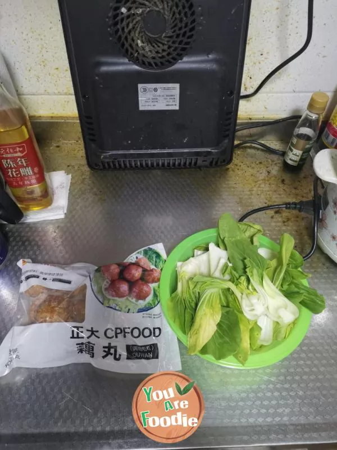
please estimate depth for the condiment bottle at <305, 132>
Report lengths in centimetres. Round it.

95 centimetres from the camera.

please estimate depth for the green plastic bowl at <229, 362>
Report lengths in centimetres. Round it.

75 centimetres from the camera.

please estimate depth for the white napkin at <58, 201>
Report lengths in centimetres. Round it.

97 centimetres from the camera.

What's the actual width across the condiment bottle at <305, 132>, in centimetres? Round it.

Something like 4 centimetres.

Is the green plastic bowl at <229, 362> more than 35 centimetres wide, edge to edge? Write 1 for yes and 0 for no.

0

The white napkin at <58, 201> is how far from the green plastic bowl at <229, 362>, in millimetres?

Straight line: 423 millimetres.

